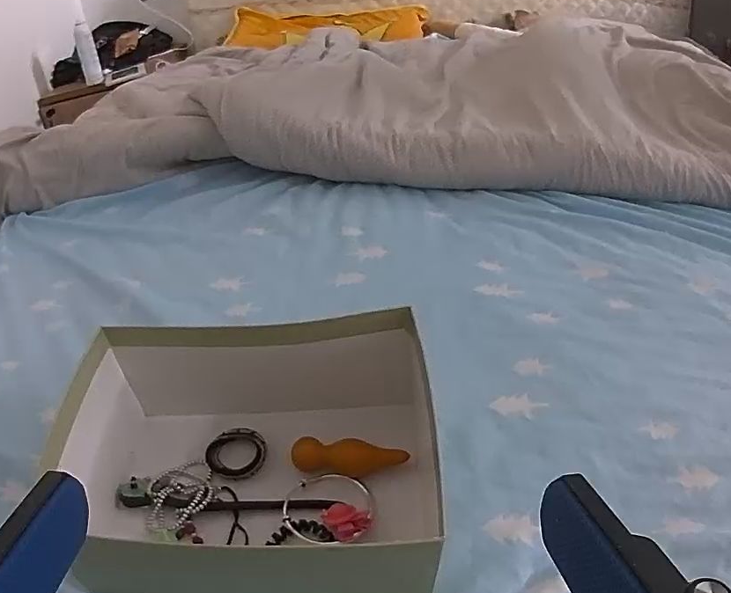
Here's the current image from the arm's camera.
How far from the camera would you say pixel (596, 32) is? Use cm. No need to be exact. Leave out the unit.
100
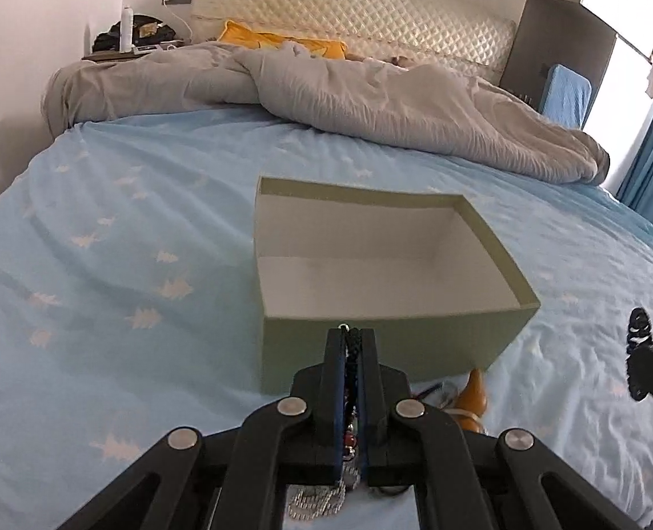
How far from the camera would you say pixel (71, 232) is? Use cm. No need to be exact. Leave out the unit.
38
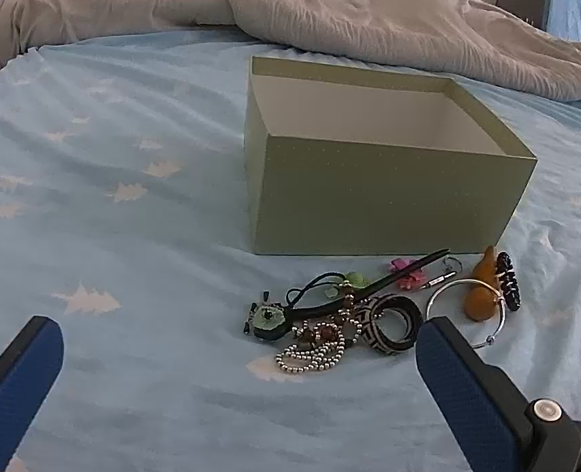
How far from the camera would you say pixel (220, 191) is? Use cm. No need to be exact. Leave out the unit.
39
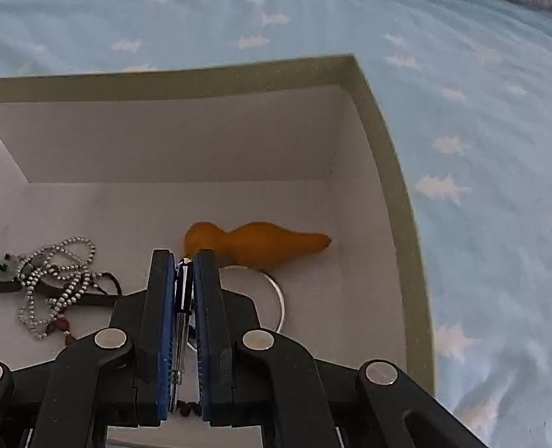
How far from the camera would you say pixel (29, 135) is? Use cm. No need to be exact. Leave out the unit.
22
